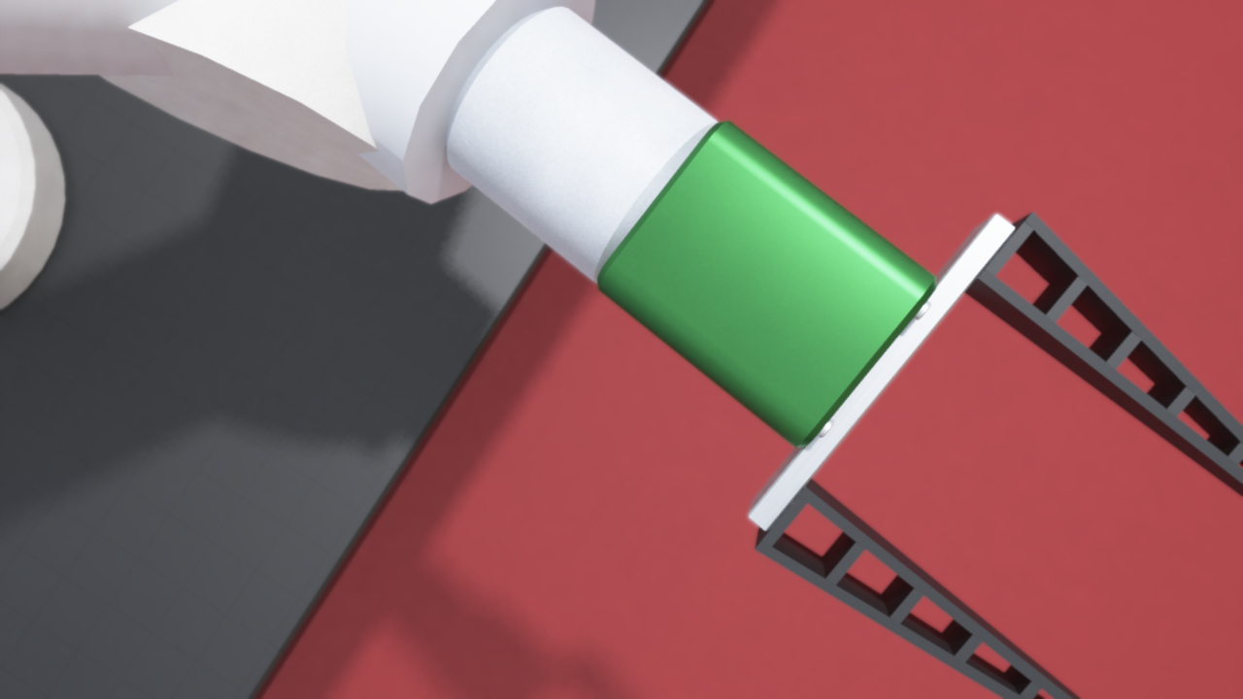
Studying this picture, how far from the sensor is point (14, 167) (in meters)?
0.450

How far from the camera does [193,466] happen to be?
47.6 centimetres

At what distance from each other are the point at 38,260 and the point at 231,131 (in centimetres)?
23.5

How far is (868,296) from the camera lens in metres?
0.225

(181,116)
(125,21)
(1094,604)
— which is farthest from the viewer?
(1094,604)

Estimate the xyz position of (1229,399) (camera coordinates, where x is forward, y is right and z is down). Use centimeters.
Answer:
(113.3, 67.2, 5.5)

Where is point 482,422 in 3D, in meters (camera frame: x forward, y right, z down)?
(1.091, -0.148, 0.078)

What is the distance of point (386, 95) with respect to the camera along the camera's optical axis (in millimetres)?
237

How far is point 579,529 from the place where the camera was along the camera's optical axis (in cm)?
108.5

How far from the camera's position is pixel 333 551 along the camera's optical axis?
1.559 ft

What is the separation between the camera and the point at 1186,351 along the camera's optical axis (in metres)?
1.136

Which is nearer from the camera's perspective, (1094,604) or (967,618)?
(967,618)

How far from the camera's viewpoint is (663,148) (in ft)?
0.772

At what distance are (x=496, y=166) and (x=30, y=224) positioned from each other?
31.2 centimetres

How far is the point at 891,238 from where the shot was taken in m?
1.132

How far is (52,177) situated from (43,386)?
97mm

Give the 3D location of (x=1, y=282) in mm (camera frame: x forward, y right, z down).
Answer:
(457, -276, -30)

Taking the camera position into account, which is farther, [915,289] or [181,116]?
[181,116]

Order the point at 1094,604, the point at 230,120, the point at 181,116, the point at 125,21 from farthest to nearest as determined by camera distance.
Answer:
the point at 1094,604, the point at 181,116, the point at 230,120, the point at 125,21

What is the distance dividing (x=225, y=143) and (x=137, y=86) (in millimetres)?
218

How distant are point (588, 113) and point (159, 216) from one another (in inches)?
12.88

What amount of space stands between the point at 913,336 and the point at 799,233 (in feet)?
0.121

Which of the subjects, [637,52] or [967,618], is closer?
[967,618]
